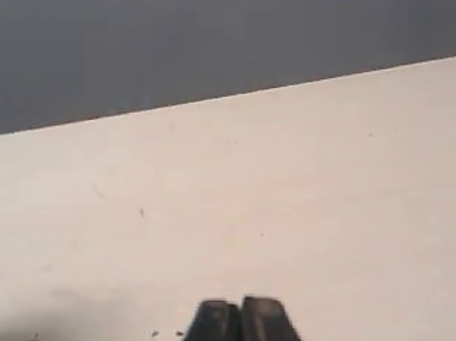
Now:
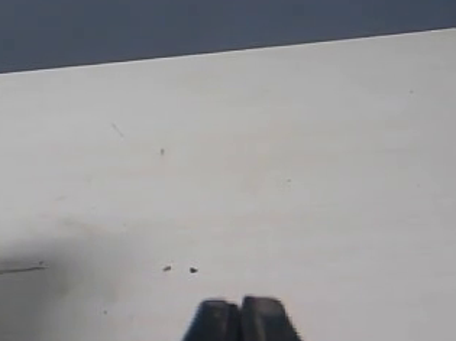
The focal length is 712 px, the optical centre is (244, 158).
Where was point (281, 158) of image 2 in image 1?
[252, 213]
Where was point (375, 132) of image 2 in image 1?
[338, 181]
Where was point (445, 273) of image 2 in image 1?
[405, 321]
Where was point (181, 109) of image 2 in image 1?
[156, 167]
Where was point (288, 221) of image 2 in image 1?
[262, 278]
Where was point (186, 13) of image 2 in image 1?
[154, 56]
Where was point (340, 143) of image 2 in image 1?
[306, 194]
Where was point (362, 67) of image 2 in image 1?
[323, 113]
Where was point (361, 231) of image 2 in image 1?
[328, 284]
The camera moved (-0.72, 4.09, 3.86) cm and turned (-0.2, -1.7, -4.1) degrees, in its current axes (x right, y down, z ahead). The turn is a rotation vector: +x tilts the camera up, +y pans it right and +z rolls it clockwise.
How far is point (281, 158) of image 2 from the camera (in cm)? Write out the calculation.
Match in image 1: (252, 213)
Lens distortion: small
Corrected for the turn = (252, 213) rotated by (0.2, 1.7, 4.1) degrees = (269, 212)
Disparity in y = 212 − 158 = 54 px
Pixels from centre = 212 − 158 = 54 px
Depth = (focal length × move down − pixels from centre × move ahead) ÷ disparity = (712 × 4.09 − 54 × 3.86) ÷ 54 = (2912.08 − 208.44) ÷ 54 = 2703.64 ÷ 54 = 50.1 cm
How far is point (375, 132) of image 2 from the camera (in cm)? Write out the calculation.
Match in image 1: (338, 181)
Lens distortion: small
Corrected for the turn = (338, 181) rotated by (0.2, 1.7, 4.1) degrees = (358, 186)
Disparity in y = 186 − 132 = 54 px
Pixels from centre = 186 − 158 = 28 px
Depth = (focal length × move down − pixels from centre × move ahead) ÷ disparity = (712 × 4.09 − 28 × 3.86) ÷ 54 = (2912.08 − 108.08) ÷ 54 = 2804 ÷ 54 = 51.9 cm
